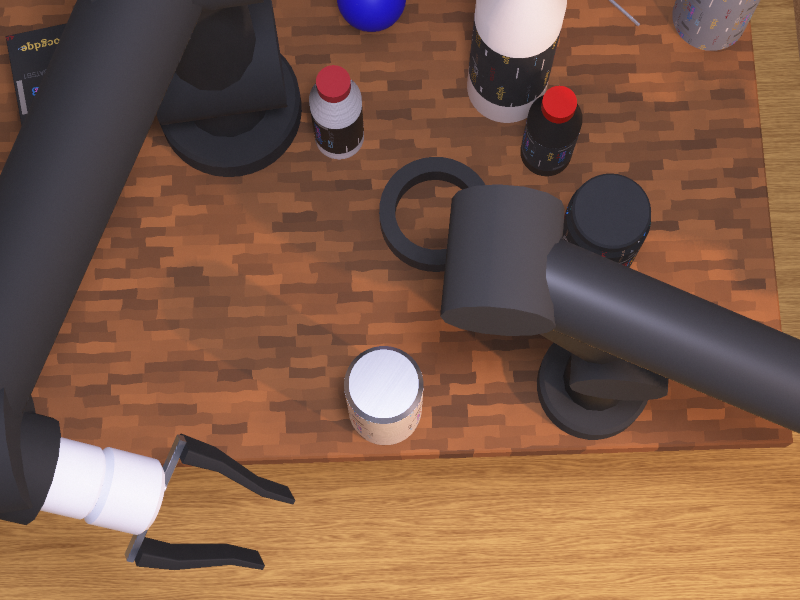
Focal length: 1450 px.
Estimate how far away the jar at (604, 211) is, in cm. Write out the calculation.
Real span ≈ 6.9 cm
Edges: (571, 198), (648, 230)
Span in pixels = √((648 − 571)² + (230 − 198)²) = 83 px
Depth = focal length × real span / span in pixels = 1450 × 6.9 / 83 = 120.5 cm
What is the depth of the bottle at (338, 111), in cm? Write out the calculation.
Real span ≈ 4.4 cm
Edges: (311, 114), (361, 110)
Span in pixels = √((361 − 311)² + (114 − 110)²) = 50 px
Depth = focal length × real span / span in pixels = 1450 × 4.4 / 50 = 127.6 cm
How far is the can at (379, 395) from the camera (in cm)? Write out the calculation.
Real span ≈ 6.4 cm
Edges: (345, 395), (422, 395)
Span in pixels = 422 − 345 = 77 px
Depth = focal length × real span / span in pixels = 1450 × 6.4 / 77 = 120.5 cm
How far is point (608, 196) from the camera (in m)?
1.225
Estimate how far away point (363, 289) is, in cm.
135.1
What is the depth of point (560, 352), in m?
1.299
